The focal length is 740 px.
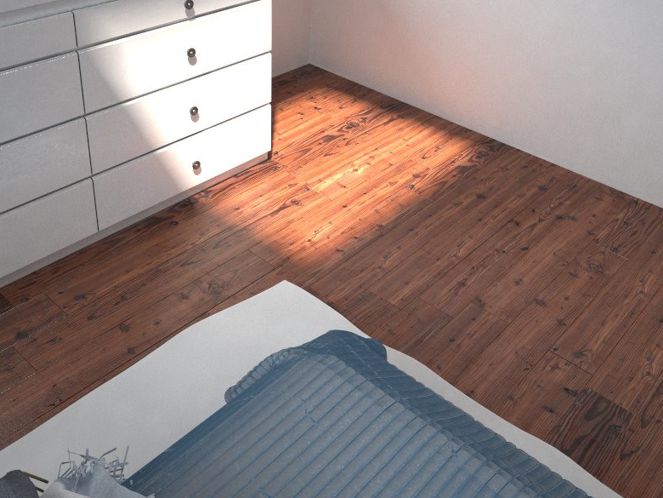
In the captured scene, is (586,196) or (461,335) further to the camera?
(586,196)

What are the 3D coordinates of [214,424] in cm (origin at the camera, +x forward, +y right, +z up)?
(158, -23, -33)

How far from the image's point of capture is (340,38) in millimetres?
3505

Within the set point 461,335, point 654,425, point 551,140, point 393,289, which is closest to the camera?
point 654,425

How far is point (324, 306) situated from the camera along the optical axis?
227cm

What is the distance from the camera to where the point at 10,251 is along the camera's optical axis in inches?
88.0

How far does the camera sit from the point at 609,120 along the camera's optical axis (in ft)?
9.00

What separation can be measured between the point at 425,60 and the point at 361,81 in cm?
43

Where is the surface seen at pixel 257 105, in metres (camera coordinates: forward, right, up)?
(2.72, -0.27, 0.52)

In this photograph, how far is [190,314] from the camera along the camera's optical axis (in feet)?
7.37

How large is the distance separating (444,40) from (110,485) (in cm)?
228

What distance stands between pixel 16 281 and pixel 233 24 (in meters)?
1.04

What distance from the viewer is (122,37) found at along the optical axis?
2176 millimetres

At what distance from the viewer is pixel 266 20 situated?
2.55 metres

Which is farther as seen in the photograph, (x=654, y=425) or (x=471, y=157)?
(x=471, y=157)

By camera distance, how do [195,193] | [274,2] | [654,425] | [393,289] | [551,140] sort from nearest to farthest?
[654,425] < [393,289] < [195,193] < [551,140] < [274,2]

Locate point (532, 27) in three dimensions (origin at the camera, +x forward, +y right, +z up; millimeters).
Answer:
(2775, 788, 852)

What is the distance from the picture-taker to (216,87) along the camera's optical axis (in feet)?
8.28

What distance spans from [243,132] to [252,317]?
0.80 m

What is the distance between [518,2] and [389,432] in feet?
6.17

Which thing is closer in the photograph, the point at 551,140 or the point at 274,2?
the point at 551,140

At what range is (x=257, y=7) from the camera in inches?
97.9

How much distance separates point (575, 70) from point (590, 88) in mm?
89
